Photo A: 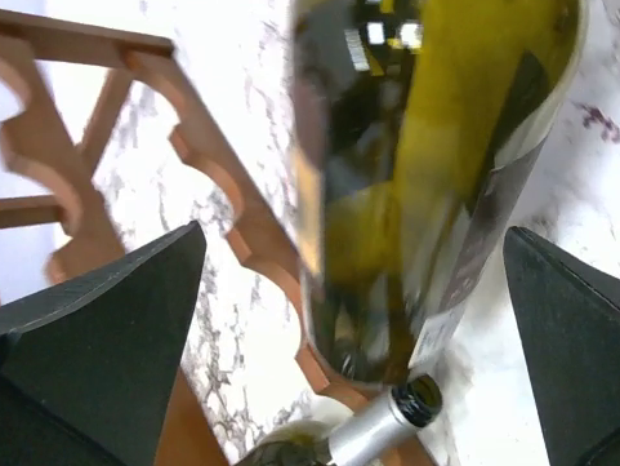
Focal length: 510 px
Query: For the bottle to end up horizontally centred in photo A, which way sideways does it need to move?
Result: left
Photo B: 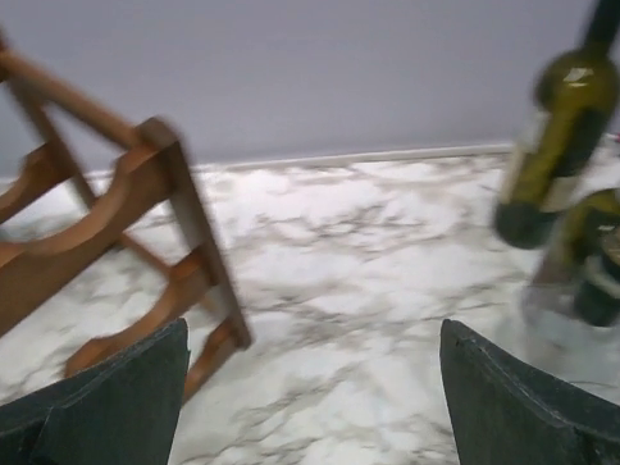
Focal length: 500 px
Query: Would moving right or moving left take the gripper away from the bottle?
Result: left
